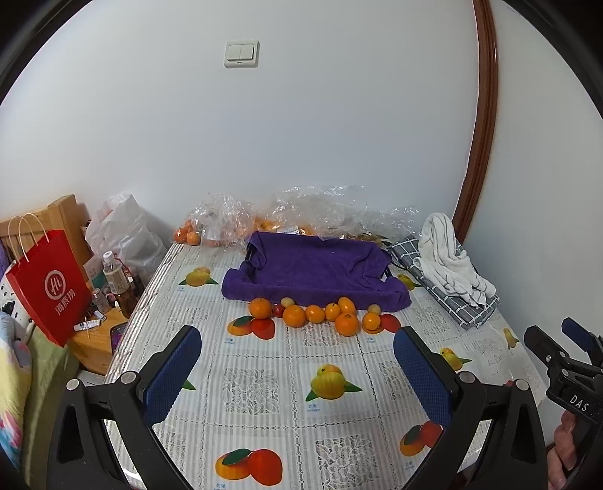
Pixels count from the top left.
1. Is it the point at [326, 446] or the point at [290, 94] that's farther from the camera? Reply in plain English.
The point at [290, 94] lies farther out.
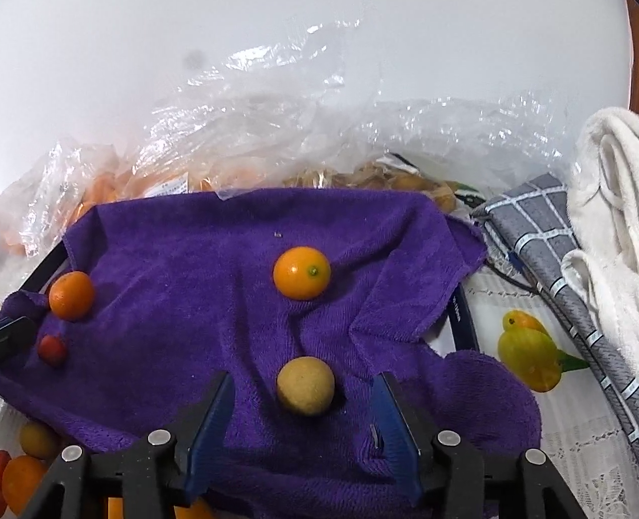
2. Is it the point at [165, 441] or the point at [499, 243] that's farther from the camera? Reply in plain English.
The point at [499, 243] lies farther out.
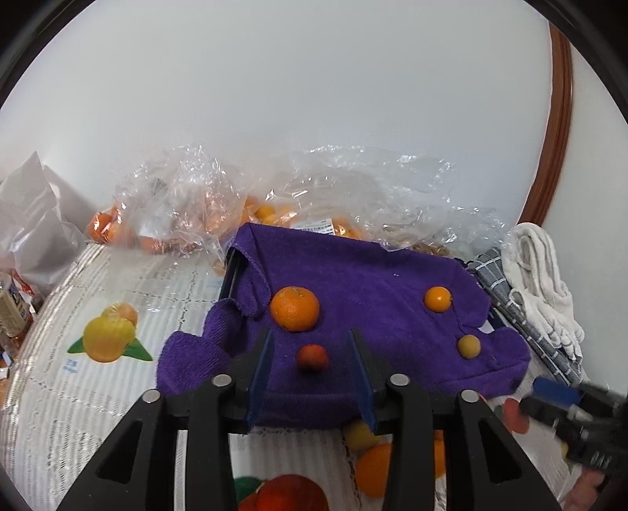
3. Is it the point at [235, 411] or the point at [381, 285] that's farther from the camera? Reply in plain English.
The point at [381, 285] lies farther out.
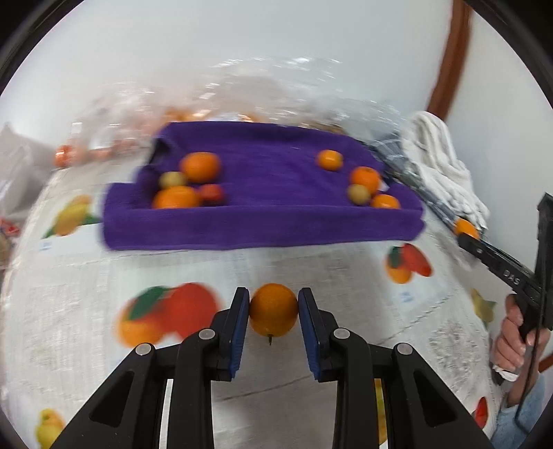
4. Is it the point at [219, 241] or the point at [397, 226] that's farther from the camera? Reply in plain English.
The point at [397, 226] lies farther out.
